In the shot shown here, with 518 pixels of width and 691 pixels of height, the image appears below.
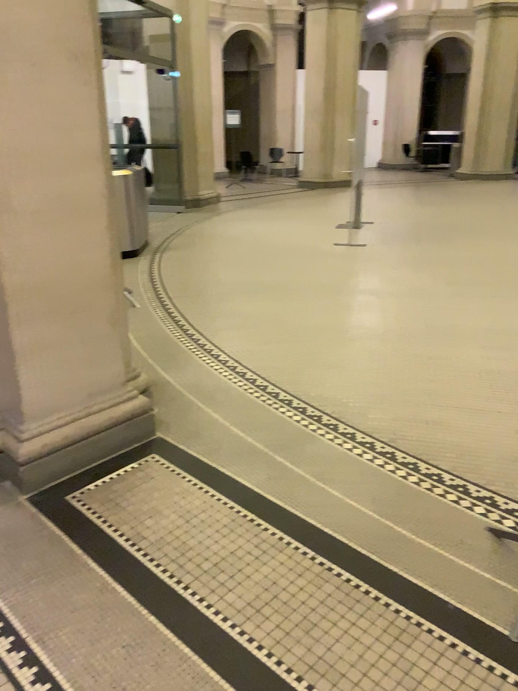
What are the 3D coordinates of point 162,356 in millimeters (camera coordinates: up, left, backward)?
(-130, 678, -4051)

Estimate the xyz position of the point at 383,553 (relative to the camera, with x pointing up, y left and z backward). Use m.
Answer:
(-0.81, -0.47, -2.17)

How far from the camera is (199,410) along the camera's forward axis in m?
3.28

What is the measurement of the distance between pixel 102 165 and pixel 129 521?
153 centimetres

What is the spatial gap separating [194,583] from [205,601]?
10cm

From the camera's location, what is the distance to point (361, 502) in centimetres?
247

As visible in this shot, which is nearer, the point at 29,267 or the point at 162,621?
the point at 162,621

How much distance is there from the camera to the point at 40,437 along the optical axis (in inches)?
101

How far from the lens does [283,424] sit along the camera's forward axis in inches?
123

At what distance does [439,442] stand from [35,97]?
242 centimetres

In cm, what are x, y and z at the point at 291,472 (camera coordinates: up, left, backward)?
(-63, -16, -269)

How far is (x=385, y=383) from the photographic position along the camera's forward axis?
358cm

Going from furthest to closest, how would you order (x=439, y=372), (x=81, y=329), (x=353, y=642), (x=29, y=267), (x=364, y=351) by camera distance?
1. (x=364, y=351)
2. (x=439, y=372)
3. (x=81, y=329)
4. (x=29, y=267)
5. (x=353, y=642)

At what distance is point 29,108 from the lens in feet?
7.34

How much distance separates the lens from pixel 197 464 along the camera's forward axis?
2.75 meters

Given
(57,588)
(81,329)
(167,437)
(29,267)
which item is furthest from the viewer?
(167,437)

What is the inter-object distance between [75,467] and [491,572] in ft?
5.96

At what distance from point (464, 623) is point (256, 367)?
223 centimetres

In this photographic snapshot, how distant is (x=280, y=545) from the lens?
2.22m

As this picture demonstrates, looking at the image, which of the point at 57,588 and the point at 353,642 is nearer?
the point at 353,642

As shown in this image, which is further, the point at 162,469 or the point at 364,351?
the point at 364,351

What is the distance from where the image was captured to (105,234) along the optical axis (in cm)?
262

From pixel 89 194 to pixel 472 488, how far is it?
2128 mm
